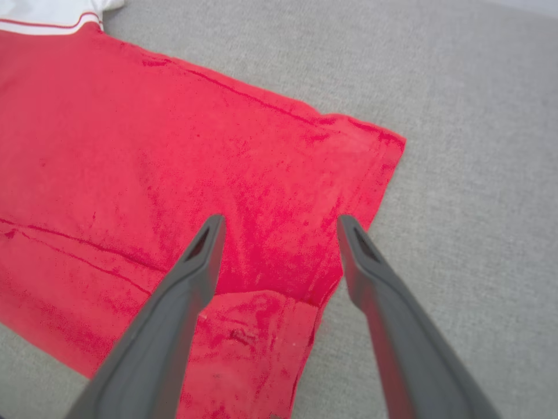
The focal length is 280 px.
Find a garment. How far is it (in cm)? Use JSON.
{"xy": [131, 144], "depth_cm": 22.0}
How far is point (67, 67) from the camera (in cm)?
25.6
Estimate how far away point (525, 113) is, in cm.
22.0
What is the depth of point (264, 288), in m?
0.179
